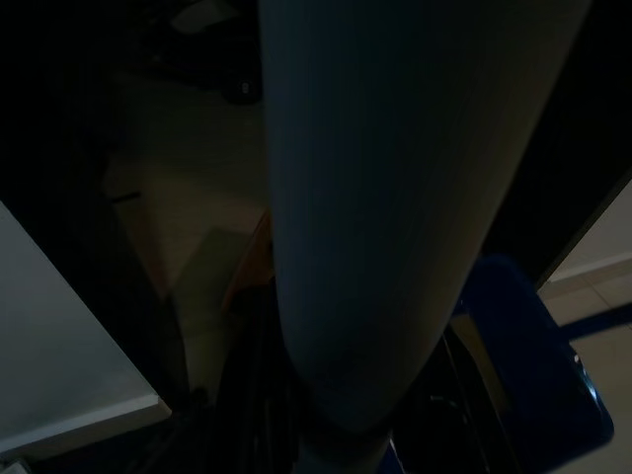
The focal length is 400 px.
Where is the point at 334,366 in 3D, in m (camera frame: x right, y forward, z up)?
(0.002, 0.064, -0.021)

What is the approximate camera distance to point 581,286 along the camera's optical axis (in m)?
0.918

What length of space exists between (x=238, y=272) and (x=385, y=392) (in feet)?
2.281

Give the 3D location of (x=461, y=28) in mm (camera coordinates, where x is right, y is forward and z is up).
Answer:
(16, 45, 23)

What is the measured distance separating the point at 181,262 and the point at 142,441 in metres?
0.384

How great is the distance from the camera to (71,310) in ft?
1.417

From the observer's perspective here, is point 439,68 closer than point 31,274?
Yes

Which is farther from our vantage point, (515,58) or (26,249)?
(26,249)

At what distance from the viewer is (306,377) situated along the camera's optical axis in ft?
0.225

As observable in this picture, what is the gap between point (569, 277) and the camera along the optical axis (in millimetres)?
908

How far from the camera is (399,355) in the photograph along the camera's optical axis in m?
0.063

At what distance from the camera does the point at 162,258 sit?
93.1 cm

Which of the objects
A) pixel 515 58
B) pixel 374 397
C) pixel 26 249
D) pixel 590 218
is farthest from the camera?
pixel 590 218

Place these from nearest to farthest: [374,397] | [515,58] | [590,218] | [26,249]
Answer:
[515,58]
[374,397]
[26,249]
[590,218]

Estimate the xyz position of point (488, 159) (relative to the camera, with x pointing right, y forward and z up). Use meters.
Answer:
(0.021, 0.049, 0.009)

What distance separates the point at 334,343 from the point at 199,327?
82.2 centimetres

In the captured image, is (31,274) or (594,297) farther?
(594,297)

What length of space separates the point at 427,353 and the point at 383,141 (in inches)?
1.47

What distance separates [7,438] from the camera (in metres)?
0.588

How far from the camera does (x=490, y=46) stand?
0.147ft

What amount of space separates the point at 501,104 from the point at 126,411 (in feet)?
2.424

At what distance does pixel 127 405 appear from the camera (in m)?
0.636
